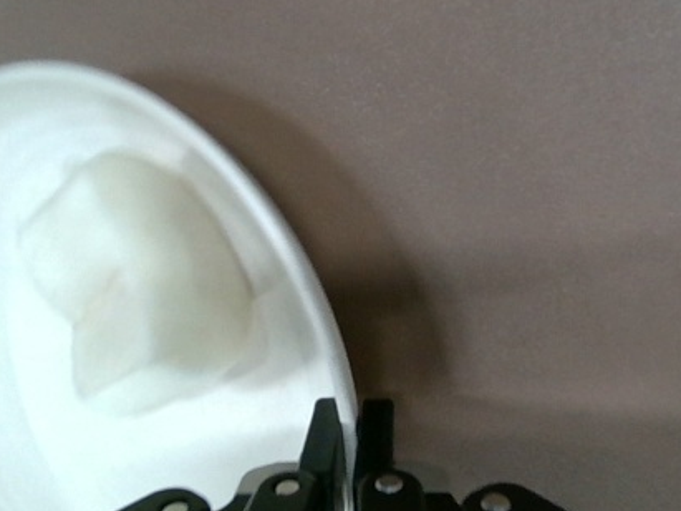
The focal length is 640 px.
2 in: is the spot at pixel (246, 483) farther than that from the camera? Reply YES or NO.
YES
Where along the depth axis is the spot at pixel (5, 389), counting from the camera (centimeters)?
around 23.2 cm
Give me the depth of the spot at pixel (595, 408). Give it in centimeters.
around 14.6 cm
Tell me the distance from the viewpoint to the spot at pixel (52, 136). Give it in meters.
around 0.189 m
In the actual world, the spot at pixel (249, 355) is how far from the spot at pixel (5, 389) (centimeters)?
around 10.1 cm
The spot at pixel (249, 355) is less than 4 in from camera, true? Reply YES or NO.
NO
